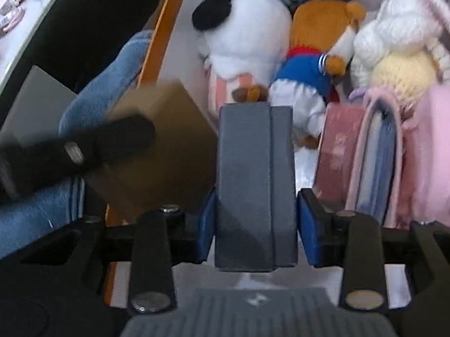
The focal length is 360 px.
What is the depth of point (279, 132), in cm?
13.2
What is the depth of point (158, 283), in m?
0.061
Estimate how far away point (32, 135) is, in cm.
58.1
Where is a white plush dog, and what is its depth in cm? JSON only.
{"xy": [246, 25], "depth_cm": 26.1}
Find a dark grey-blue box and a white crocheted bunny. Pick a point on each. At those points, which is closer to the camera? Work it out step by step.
Dark grey-blue box: at (255, 171), depth ≈ 12.5 cm
White crocheted bunny: at (406, 35), depth ≈ 21.9 cm
Depths: 12.5 < 21.9
Closer to the camera: dark grey-blue box
